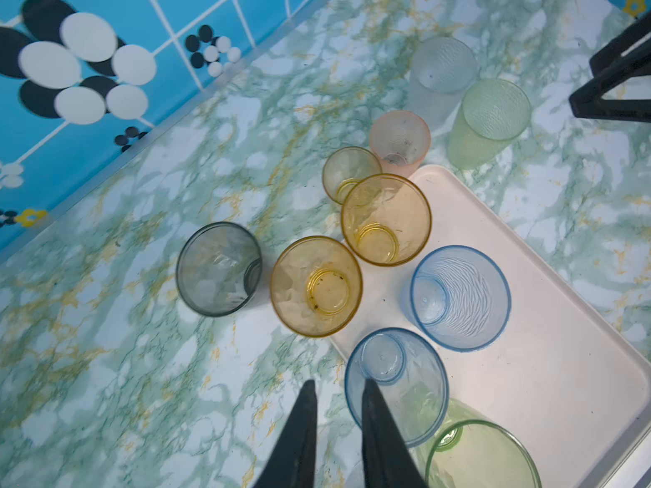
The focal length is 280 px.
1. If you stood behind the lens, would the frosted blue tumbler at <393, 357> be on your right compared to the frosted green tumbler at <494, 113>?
No.
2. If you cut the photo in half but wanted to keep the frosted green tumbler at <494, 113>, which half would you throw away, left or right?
Left.
